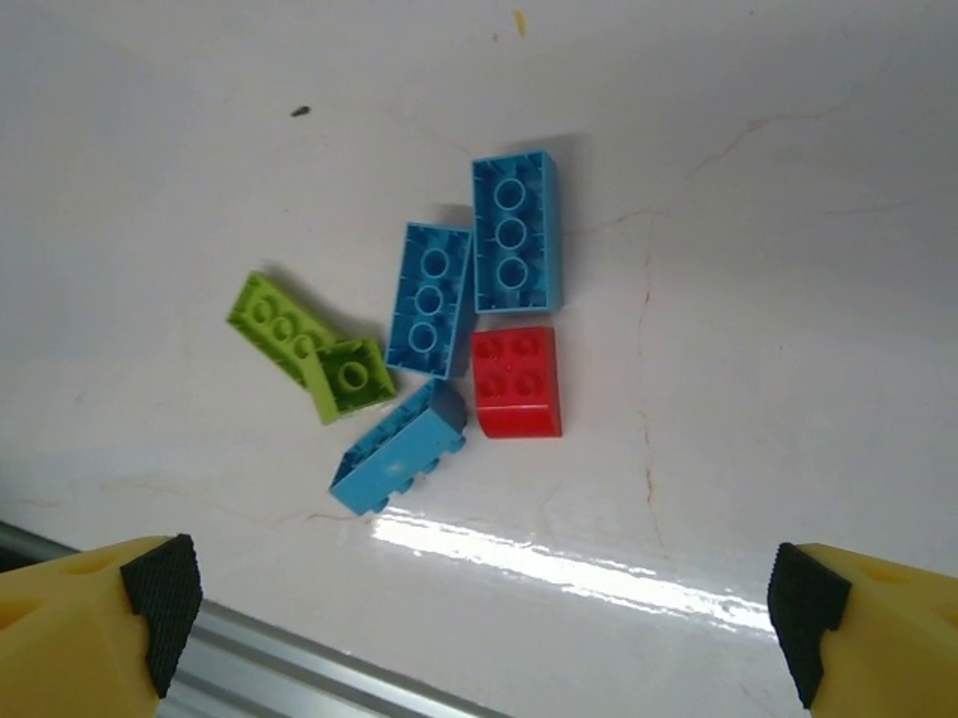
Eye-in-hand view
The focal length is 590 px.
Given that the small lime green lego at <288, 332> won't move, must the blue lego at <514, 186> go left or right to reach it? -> left
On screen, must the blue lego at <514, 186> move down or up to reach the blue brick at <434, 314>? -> down
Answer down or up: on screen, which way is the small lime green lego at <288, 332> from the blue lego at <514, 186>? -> down
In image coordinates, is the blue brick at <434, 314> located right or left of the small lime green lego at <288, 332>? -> right
